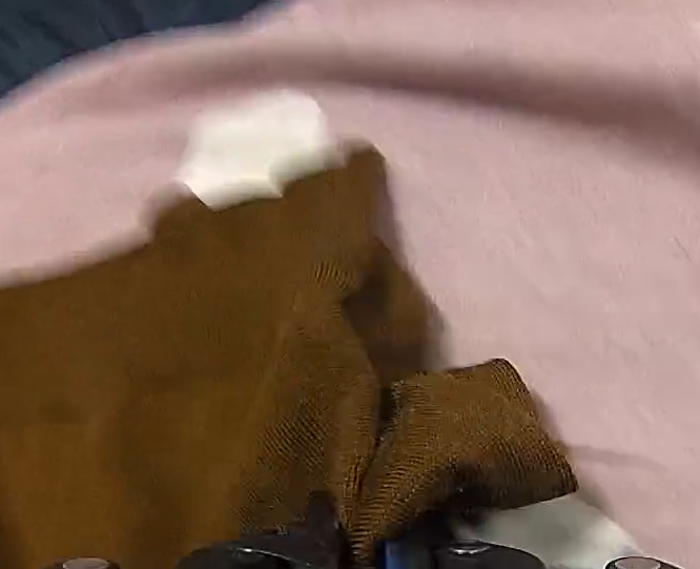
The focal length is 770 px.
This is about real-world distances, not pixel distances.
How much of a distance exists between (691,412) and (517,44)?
0.12 meters

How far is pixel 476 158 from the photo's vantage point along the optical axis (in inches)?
9.22

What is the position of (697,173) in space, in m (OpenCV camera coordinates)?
(0.089, -0.029, 0.188)

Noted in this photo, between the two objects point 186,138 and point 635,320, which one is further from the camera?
point 186,138

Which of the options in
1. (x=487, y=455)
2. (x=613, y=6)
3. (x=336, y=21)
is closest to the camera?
(x=487, y=455)

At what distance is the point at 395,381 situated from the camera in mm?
169

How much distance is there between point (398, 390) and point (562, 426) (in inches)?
1.83

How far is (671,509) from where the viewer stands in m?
0.16

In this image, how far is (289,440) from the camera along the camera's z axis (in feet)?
0.52

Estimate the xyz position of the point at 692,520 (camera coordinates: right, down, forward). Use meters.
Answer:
(0.075, 0.051, 0.154)

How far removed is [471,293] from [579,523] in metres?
0.08

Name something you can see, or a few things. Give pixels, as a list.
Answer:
- brown garment (64, 452)

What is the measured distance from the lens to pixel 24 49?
1.04 m

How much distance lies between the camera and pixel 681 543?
15.3 cm

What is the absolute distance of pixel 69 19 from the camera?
3.083 ft

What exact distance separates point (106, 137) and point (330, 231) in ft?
0.68

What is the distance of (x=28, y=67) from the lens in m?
1.08

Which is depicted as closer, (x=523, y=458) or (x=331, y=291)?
(x=523, y=458)
